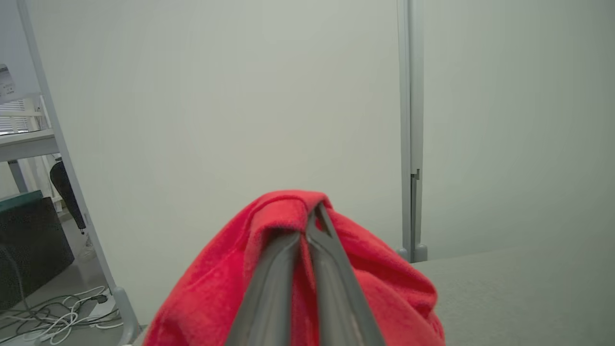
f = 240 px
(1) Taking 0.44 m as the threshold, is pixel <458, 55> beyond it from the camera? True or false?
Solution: True.
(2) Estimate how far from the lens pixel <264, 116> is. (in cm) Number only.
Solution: 65.1
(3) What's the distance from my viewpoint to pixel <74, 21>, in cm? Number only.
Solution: 54.6
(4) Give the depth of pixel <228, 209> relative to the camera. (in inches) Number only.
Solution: 28.1
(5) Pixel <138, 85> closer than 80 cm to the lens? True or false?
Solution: True.
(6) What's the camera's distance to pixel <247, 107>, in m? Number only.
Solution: 0.642
